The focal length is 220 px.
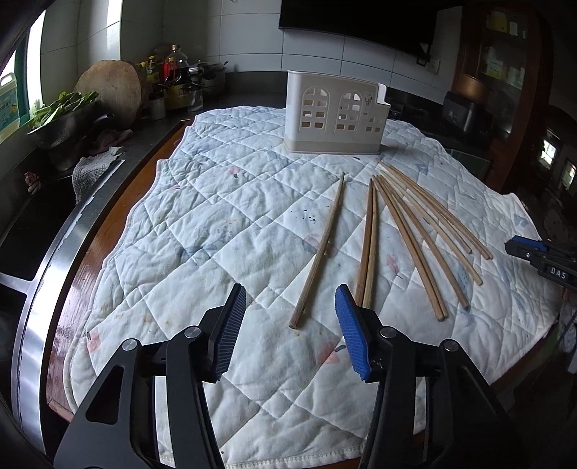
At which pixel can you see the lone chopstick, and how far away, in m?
(319, 253), 0.206 m

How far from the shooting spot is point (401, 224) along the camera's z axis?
0.242 metres

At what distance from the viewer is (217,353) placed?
68mm

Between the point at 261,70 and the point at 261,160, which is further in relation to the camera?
the point at 261,70

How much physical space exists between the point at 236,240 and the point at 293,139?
0.737ft

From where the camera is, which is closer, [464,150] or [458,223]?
[458,223]

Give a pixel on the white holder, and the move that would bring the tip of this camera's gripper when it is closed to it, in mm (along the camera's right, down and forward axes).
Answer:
[334,113], offset (72, -233, 197)

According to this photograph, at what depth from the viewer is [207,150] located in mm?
373

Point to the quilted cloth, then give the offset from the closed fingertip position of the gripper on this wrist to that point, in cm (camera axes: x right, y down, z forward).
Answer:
[202, 223], offset (-9.8, -4.6, 10.1)

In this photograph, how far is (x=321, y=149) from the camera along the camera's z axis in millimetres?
373

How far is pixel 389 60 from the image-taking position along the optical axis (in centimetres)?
91.6

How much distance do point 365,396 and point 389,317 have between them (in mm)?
71

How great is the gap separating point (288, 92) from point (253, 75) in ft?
2.876

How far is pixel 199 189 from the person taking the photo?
0.914ft

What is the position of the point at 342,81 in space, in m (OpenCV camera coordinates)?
(0.081, -0.241, 0.286)

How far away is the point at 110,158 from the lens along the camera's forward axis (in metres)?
0.405

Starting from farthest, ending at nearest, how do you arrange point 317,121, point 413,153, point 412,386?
point 413,153 > point 317,121 > point 412,386

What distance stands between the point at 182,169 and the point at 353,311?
321mm

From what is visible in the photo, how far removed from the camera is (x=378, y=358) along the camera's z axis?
6.6 cm

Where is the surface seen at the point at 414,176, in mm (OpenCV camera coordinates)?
(230, -106, 358)
